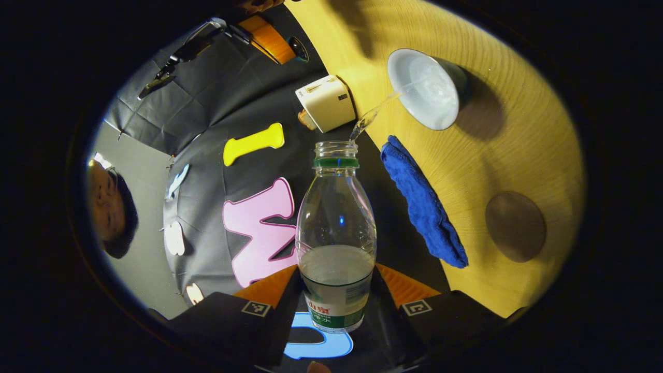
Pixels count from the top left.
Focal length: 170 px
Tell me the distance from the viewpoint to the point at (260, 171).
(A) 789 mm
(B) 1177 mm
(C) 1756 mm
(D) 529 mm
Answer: (D)
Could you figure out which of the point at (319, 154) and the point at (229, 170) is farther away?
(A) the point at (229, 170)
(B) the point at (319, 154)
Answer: (A)
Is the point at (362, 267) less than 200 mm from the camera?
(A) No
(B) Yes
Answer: (B)
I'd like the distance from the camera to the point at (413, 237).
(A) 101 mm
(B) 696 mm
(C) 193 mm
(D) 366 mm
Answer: (D)
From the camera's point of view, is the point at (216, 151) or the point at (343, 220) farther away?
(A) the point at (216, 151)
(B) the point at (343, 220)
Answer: (A)
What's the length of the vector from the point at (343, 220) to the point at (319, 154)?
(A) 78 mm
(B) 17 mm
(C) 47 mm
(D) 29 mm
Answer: (C)
